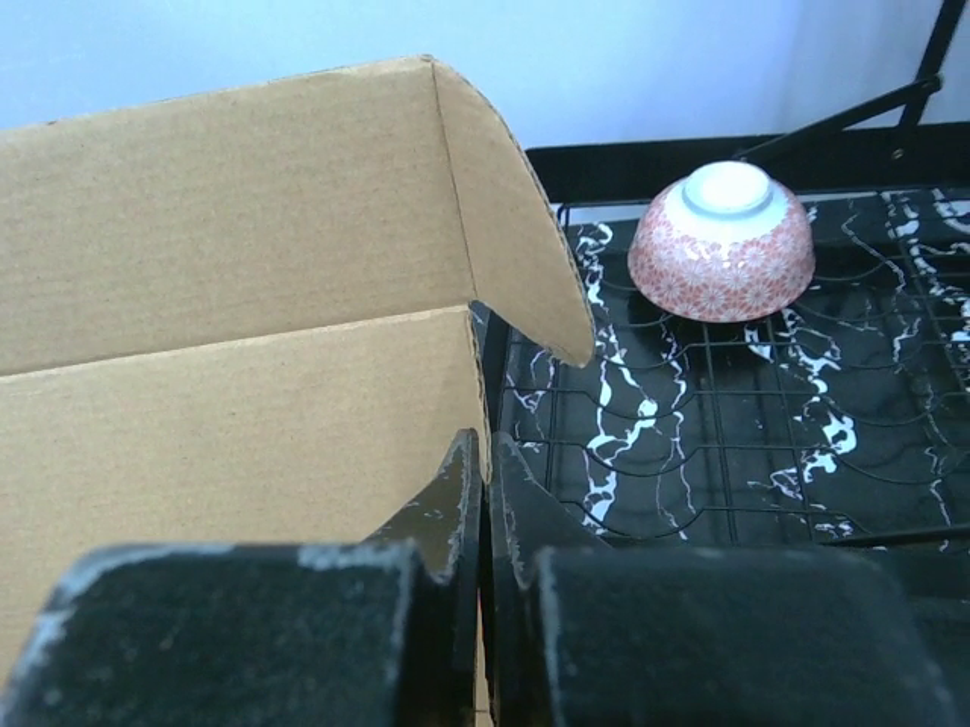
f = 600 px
[request] Does the upturned pink bowl located at (722, 243) have a width above 70 mm?
[reply] yep
[request] Someone wants to drag the upturned pink bowl located at (722, 243) to the paper box located at (228, 288). Do they drag it right or left in the picture?
[reply] left
[request] From where the camera sits, is the paper box located at (228, 288) closer or farther than the upturned pink bowl located at (722, 243)?
[reply] closer
